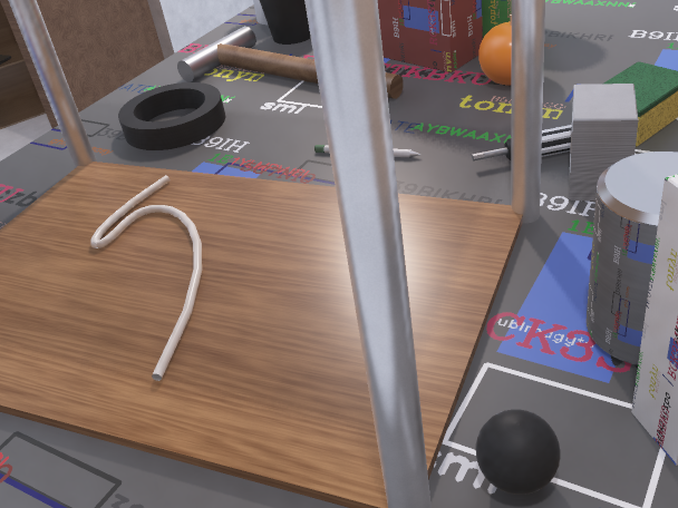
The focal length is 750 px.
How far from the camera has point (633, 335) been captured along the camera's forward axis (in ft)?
1.428

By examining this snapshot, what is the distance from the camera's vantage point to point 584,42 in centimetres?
83.4

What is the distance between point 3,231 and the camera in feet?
2.176

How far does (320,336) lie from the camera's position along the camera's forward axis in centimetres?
49.9

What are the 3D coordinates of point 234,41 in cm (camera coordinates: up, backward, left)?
(25.9, -92.3, 12.7)

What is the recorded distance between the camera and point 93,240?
2.033 ft

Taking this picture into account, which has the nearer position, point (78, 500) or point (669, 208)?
point (669, 208)

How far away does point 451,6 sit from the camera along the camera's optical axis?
2.550 ft

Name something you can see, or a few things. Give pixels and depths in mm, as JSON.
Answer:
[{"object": "ball", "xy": [517, 451], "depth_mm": 369}, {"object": "hammer", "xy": [259, 61], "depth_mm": 867}, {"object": "block", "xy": [600, 134], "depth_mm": 556}]

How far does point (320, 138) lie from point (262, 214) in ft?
0.470

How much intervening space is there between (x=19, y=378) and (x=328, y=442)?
223 millimetres

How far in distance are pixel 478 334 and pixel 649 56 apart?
46.3 cm

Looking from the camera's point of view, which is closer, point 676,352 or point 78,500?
point 676,352

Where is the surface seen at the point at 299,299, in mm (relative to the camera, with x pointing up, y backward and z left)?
(-32, -533, 28)

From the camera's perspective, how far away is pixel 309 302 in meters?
0.529

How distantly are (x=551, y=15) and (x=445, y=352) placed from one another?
1.951ft

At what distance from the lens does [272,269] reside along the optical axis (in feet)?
1.856

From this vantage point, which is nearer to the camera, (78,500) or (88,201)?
(78,500)
